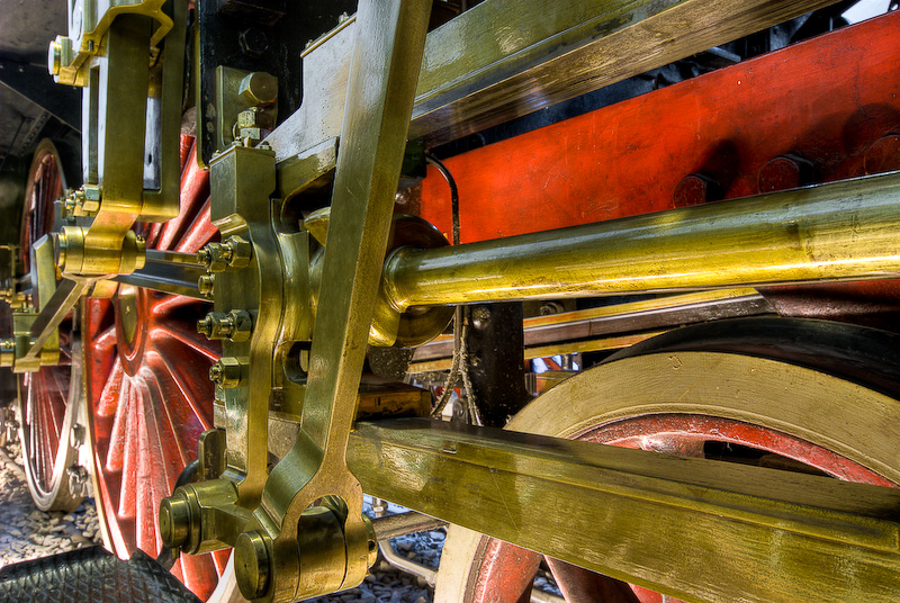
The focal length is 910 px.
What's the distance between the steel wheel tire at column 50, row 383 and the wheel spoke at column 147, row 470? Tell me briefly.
About 1.95 m, straight-line.

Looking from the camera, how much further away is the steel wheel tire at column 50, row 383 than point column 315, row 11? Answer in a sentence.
The steel wheel tire at column 50, row 383 sits 2.57 m further back.

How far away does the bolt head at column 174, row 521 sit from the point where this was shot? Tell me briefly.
Maybe 1.50 m.

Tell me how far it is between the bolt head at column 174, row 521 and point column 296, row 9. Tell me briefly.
Somewhere around 1.17 m.

